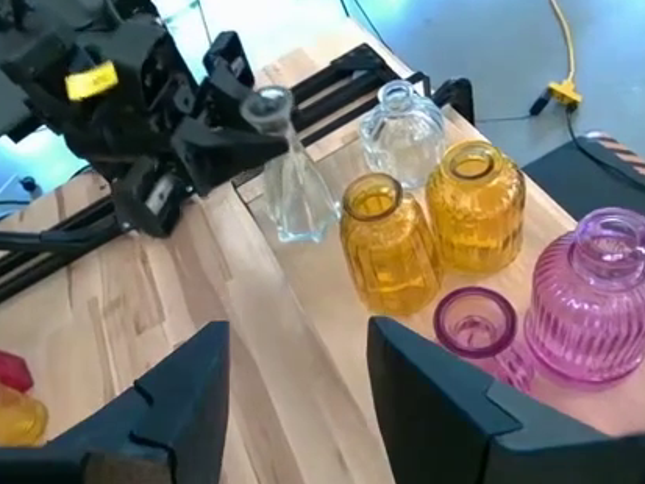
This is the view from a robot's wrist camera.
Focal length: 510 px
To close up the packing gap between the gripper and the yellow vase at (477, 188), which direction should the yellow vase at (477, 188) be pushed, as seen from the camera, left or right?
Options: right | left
left
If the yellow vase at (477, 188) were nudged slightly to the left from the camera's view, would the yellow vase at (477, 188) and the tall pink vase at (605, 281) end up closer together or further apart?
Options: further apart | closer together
further apart
